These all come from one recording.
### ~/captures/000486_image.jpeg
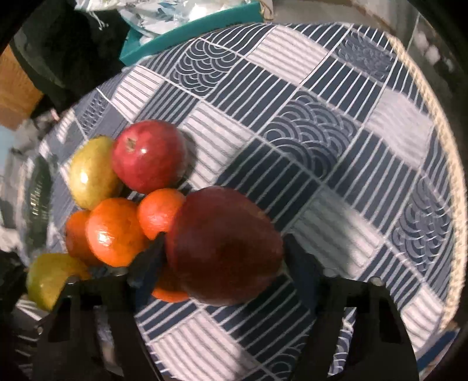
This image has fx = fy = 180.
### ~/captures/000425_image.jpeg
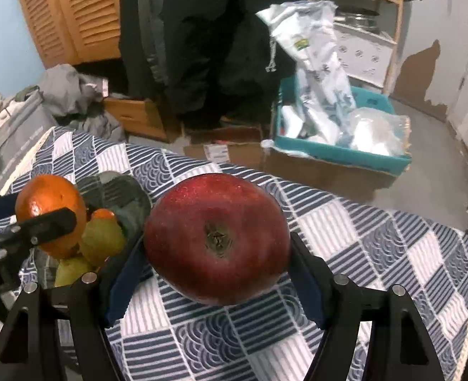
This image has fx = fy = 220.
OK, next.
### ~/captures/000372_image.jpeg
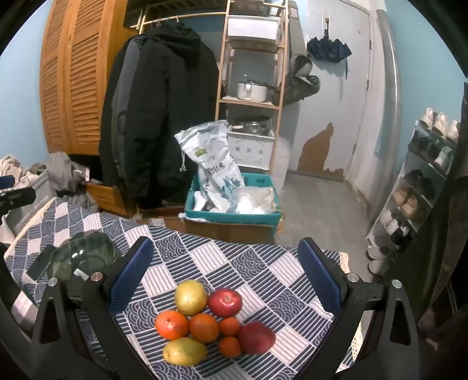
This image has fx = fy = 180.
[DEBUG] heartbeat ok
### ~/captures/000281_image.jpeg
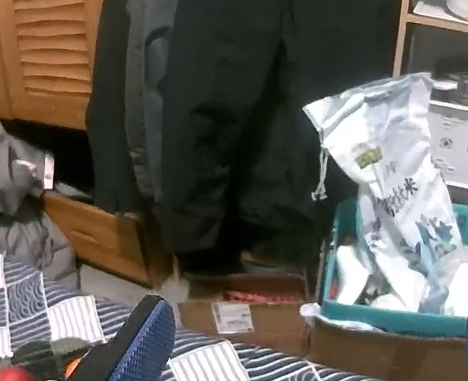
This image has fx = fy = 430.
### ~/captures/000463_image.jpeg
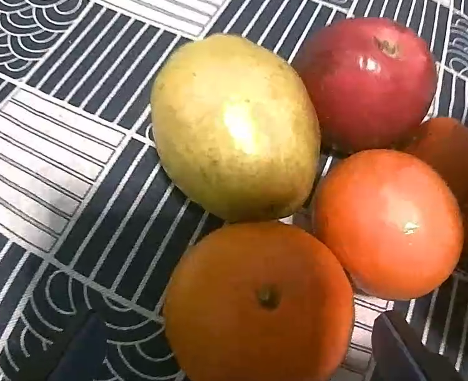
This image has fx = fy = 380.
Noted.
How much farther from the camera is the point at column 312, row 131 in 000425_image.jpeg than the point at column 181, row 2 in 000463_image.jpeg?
28.2 cm
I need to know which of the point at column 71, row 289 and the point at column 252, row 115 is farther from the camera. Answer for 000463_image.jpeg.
the point at column 71, row 289
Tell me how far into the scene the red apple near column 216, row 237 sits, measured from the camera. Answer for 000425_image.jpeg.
8.8 cm
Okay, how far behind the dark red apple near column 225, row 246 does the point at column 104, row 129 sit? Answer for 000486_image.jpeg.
13.7 cm
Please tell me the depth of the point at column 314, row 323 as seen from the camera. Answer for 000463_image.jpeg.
10.8 cm
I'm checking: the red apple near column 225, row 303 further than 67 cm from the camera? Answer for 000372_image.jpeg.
no
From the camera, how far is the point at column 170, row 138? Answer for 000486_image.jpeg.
13.1 cm
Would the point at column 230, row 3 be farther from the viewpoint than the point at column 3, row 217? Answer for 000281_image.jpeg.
no
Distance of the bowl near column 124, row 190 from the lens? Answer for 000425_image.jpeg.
36.1 cm
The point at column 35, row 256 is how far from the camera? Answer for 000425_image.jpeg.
24.3 cm
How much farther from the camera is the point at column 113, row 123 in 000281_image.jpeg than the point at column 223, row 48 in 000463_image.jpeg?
61.5 cm
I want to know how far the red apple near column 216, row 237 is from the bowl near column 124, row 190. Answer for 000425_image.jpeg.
33.3 cm
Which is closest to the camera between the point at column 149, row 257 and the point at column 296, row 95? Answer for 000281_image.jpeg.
the point at column 296, row 95
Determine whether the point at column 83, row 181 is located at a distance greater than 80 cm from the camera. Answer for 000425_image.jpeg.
no
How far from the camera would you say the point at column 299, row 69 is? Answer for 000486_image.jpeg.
15.2 cm
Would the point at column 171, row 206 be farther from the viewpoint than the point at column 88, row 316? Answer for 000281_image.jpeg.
yes
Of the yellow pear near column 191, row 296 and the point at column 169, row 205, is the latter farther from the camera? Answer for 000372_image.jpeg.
yes
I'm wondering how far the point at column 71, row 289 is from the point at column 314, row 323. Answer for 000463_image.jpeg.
10.3 cm
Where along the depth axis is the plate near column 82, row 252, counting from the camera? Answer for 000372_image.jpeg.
39.5 cm
